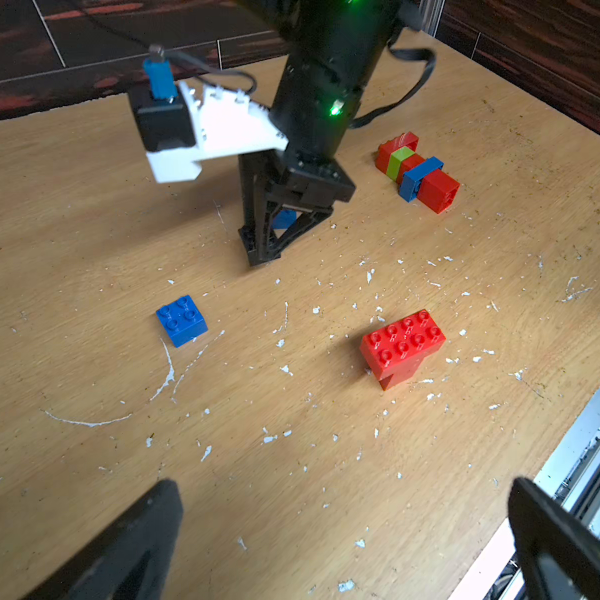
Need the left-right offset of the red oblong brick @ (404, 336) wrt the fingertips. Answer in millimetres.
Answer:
Roughly 57 millimetres right.
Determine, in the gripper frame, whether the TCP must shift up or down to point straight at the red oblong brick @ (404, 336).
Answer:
Move down.
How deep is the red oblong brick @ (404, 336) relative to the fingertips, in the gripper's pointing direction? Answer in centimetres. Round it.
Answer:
Something like 17 centimetres.
